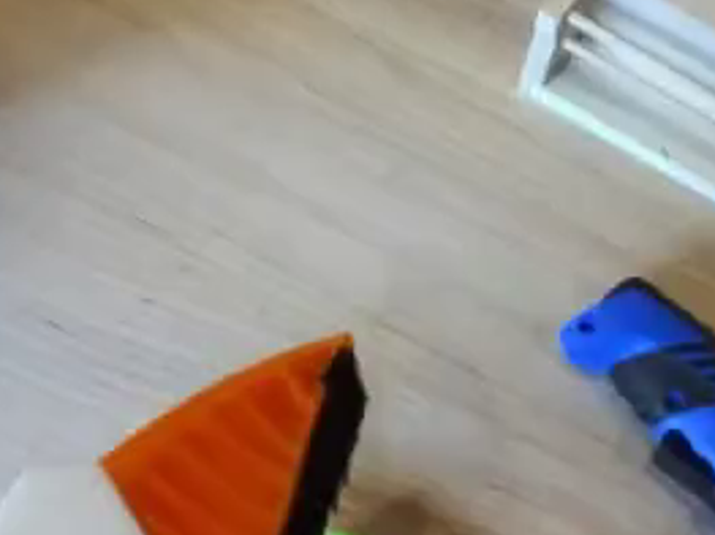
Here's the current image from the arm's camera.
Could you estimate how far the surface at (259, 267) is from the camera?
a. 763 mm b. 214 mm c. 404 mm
c. 404 mm
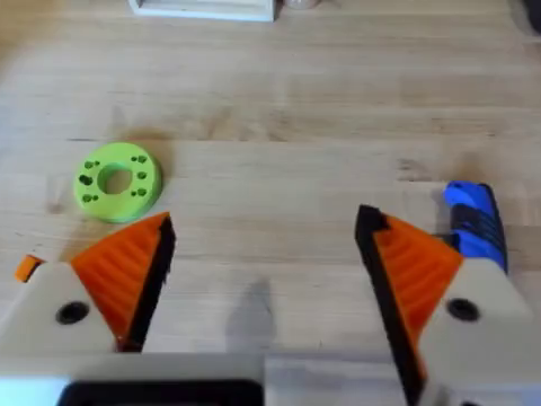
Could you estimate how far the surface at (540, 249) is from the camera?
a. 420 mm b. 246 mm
a. 420 mm
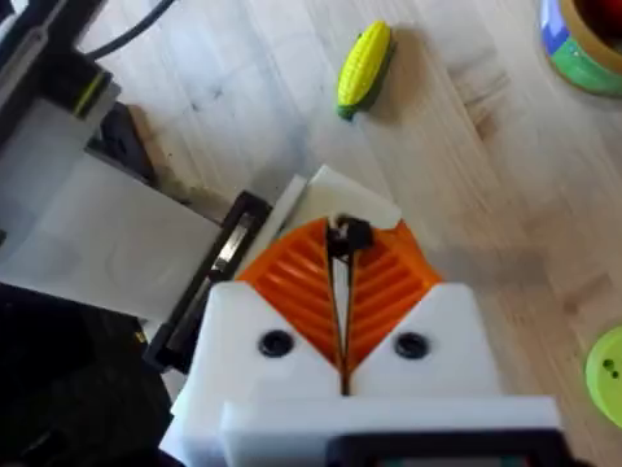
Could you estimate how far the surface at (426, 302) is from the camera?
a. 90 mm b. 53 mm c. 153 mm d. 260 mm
c. 153 mm
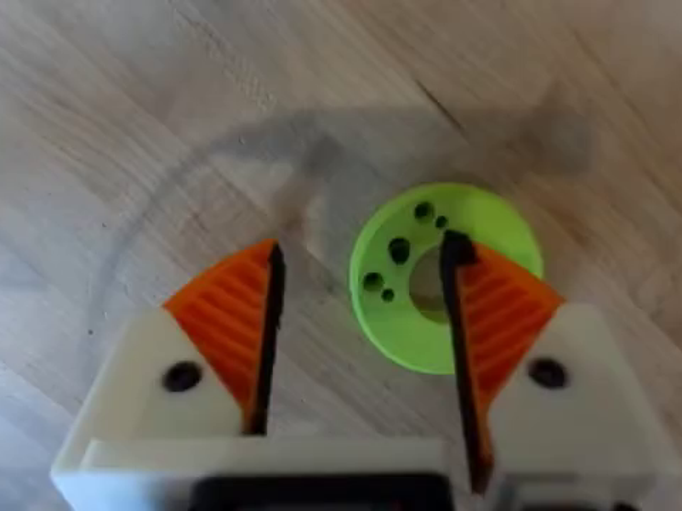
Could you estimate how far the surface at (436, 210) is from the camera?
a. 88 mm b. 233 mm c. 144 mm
b. 233 mm
